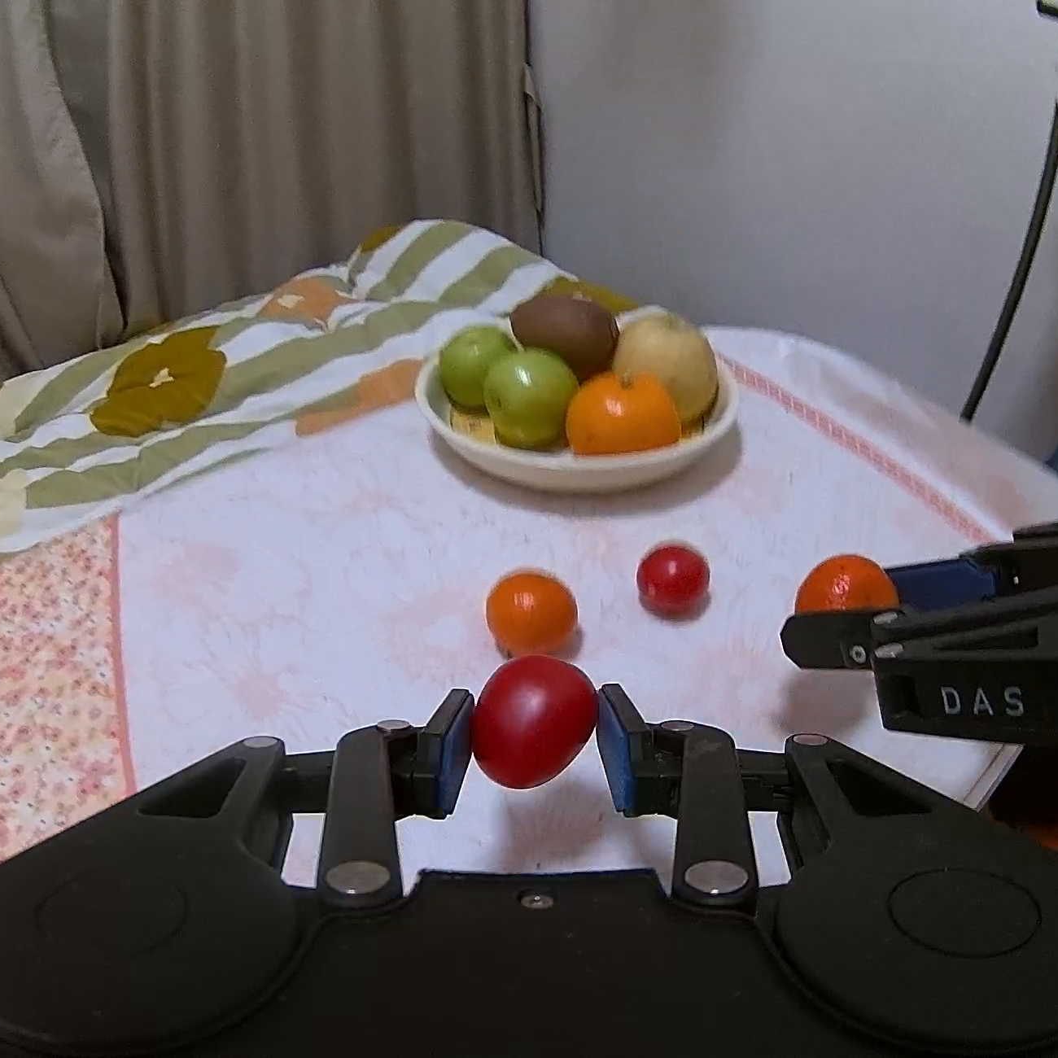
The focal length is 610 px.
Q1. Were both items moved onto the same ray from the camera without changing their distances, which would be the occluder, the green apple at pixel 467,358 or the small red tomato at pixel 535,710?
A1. The small red tomato

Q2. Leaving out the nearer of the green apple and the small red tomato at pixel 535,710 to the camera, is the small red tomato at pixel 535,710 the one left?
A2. No

